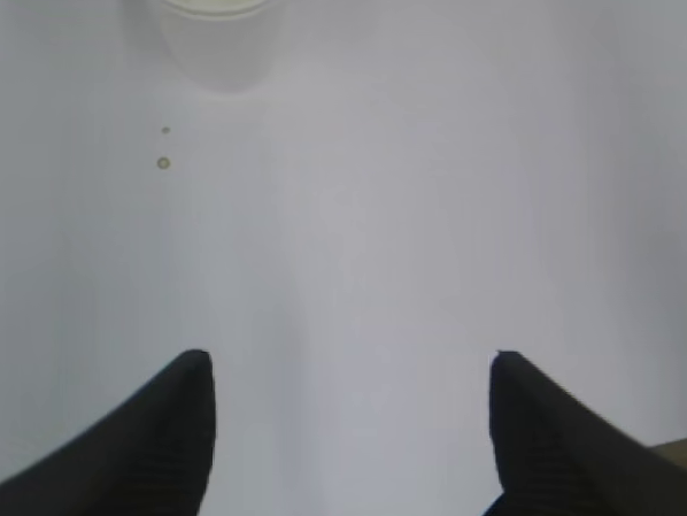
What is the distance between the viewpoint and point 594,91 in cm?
36.3

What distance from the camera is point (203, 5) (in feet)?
0.83

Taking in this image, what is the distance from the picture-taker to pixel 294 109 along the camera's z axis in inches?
13.06

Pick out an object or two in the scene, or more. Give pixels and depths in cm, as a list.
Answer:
- cup (220, 38): 27.7 cm

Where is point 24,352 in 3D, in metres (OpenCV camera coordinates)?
(-0.160, 0.047, 0.288)

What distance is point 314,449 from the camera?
11.77 inches

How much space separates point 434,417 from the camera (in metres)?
0.31

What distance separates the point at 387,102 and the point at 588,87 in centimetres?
13.3

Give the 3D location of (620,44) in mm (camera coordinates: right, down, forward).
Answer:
(182, -141, 372)

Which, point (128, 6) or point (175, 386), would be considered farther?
point (128, 6)

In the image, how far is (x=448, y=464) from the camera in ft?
1.00

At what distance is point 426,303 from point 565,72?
17.8 cm

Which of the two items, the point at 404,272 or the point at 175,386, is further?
the point at 404,272

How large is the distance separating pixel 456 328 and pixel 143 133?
0.21 m

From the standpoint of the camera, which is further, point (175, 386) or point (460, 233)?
point (460, 233)

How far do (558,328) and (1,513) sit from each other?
0.31 metres

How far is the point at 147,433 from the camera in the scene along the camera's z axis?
8.7cm

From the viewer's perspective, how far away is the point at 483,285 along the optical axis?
329mm
